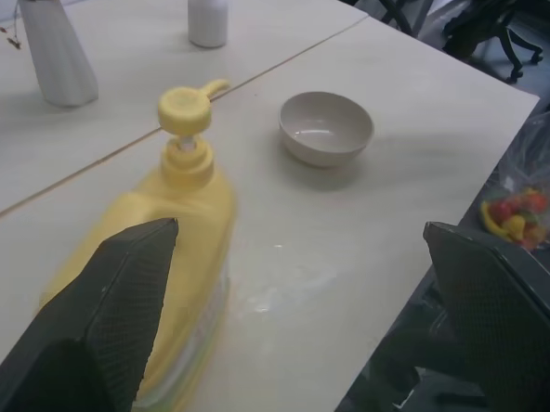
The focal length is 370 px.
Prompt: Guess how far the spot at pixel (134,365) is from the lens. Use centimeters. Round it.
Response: 7

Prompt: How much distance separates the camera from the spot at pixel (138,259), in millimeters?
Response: 74

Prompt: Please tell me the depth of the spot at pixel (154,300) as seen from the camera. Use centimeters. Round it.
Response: 8

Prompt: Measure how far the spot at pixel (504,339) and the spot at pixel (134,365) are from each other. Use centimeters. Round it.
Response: 7

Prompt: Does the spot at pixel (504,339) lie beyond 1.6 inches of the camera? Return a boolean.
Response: true

